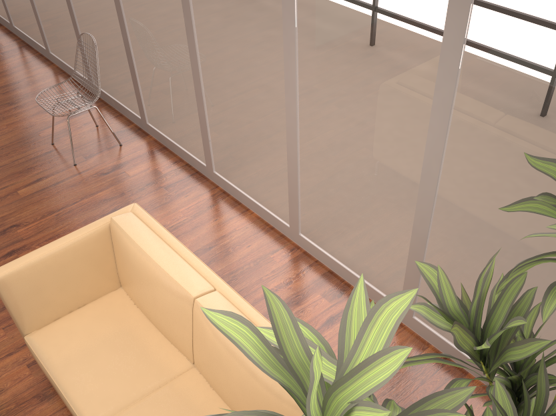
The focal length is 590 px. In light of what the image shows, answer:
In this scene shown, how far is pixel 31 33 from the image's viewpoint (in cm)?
681

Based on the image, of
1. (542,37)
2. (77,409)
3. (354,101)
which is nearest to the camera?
(542,37)

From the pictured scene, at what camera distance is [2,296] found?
295cm

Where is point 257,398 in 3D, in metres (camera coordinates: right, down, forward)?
(-0.08, 0.80, 2.40)

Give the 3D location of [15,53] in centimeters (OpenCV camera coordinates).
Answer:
(-299, -174, 692)

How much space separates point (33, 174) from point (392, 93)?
3381 mm

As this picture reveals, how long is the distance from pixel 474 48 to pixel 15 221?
357cm

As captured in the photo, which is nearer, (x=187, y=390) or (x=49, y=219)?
(x=187, y=390)

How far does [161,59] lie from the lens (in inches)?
181

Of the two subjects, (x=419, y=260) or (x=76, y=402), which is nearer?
(x=76, y=402)

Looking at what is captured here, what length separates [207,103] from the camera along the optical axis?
4.31 m

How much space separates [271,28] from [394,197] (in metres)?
1.15

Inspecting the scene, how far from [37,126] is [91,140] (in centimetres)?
64

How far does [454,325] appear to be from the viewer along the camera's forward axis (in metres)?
1.71

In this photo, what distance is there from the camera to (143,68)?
16.1ft

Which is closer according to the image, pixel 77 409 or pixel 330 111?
pixel 77 409

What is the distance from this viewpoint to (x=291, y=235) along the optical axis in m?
4.17

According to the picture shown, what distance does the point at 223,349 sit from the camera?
8.28 feet

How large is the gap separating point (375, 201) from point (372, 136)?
39 cm

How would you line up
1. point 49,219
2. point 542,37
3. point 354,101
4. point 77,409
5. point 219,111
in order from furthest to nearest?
point 49,219 → point 219,111 → point 354,101 → point 77,409 → point 542,37

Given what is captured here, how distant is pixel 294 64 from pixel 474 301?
1939mm

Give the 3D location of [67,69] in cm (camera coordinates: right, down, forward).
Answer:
(-221, -144, 638)

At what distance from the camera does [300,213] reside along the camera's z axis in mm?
3964
